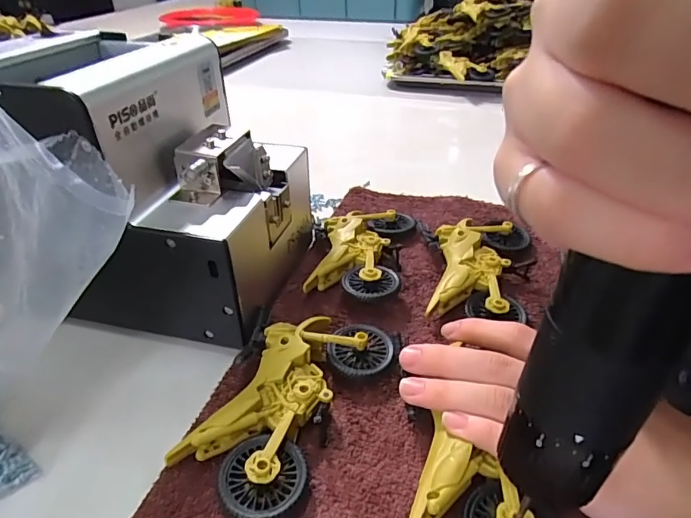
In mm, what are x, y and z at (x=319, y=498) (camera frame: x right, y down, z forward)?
(-11, 103, 197)

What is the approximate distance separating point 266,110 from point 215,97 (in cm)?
48.7

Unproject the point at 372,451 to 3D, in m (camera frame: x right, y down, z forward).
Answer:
(0.013, 0.090, 0.215)

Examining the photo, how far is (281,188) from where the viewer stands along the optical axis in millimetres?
292

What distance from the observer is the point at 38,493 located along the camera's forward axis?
205 mm

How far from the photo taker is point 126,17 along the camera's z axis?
1.413 meters

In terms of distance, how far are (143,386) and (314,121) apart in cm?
58.2

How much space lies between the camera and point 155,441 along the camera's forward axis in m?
0.232

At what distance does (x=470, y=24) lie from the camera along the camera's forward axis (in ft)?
2.394

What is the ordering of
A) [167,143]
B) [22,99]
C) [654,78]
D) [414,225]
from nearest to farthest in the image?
[654,78] < [22,99] < [167,143] < [414,225]

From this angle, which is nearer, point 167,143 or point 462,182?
point 167,143

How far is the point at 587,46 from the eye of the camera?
0.085 meters

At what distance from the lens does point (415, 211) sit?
0.406 metres

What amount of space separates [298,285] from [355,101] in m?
0.487

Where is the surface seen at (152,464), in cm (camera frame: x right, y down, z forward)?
(-9.3, 9.9, 22.2)

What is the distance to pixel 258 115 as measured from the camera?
0.777m

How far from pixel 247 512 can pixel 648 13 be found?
19.8 cm

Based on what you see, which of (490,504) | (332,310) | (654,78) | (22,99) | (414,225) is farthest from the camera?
(414,225)

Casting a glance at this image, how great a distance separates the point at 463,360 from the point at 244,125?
66.4 cm

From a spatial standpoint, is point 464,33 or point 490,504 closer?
point 490,504

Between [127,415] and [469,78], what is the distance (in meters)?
0.623

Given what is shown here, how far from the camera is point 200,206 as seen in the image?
256mm

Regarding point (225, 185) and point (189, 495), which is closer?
point (189, 495)
